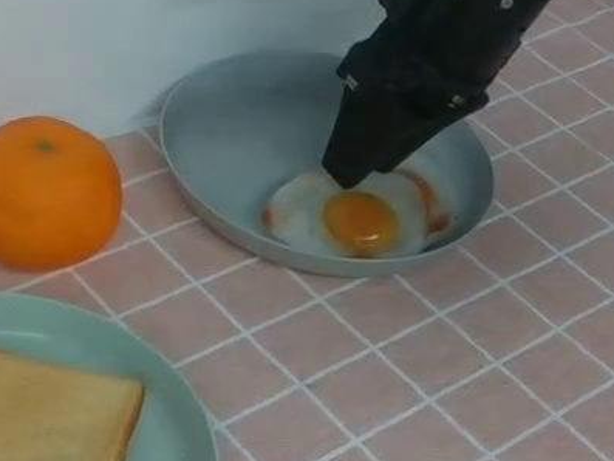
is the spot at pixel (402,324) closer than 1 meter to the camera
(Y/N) Y
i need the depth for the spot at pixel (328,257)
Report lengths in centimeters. 71.3 centimeters
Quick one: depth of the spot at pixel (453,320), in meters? 0.715 meters
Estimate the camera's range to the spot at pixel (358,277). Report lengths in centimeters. 72.3 centimeters
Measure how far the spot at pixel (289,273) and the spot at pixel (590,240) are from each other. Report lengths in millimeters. 184 millimeters
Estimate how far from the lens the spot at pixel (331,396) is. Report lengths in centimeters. 65.5 centimeters
